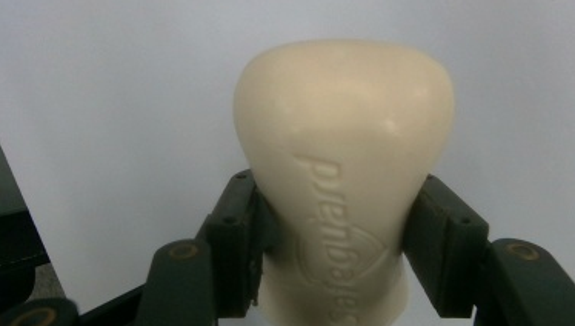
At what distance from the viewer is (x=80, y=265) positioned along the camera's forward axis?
0.156 metres

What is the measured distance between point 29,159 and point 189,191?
70mm

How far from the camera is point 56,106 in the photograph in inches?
5.76

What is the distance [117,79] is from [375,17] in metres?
0.114

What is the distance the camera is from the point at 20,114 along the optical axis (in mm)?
147

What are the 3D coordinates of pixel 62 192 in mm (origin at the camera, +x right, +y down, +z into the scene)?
(-100, 13, 151)

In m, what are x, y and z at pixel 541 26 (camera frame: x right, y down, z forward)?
(0.113, -0.060, 0.144)

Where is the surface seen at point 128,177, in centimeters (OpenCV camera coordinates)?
(-7.0, 0.7, 15.0)

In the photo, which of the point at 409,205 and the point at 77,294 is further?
the point at 77,294

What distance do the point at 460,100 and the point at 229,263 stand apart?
128mm

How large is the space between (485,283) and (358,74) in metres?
0.052

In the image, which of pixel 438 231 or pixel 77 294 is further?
pixel 77 294

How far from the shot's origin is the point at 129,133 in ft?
0.485

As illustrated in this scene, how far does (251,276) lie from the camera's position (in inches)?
3.08

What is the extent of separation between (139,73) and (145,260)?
84mm

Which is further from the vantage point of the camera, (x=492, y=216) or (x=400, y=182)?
(x=492, y=216)

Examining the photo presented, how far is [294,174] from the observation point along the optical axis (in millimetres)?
77

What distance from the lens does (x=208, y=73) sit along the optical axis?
145 millimetres

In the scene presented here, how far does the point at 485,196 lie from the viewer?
0.499 feet

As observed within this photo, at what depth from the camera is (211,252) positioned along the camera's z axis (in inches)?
2.67

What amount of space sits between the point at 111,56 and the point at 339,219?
0.123 meters
